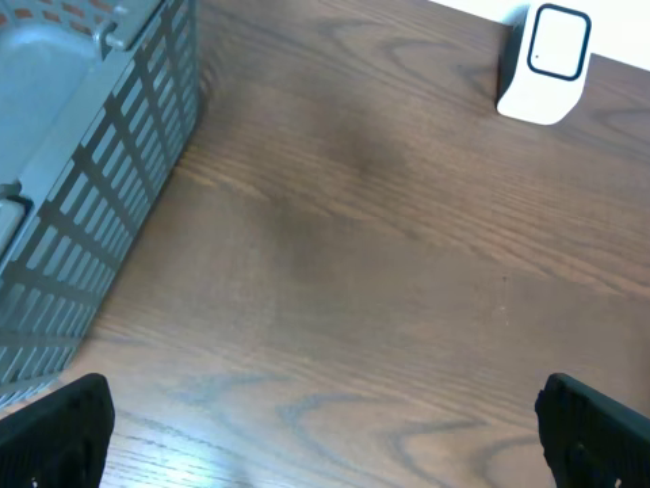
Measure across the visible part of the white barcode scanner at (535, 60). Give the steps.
True size ≈ 10.4 cm
Opposite edges: (503, 53), (586, 73)
Size in pixels = √((586 − 503)² + (73 − 53)²) = 85 px
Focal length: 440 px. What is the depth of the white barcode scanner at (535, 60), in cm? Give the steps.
Depth = focal length × true size / size in pixels = 440 × 10.4 / 85 = 53.8 cm
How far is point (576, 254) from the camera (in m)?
0.55
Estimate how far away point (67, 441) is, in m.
0.08
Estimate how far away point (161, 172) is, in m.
0.43
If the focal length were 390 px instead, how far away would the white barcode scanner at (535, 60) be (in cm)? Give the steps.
Depth = focal length × true size / size in pixels = 390 × 10.4 / 85 = 47.7 cm
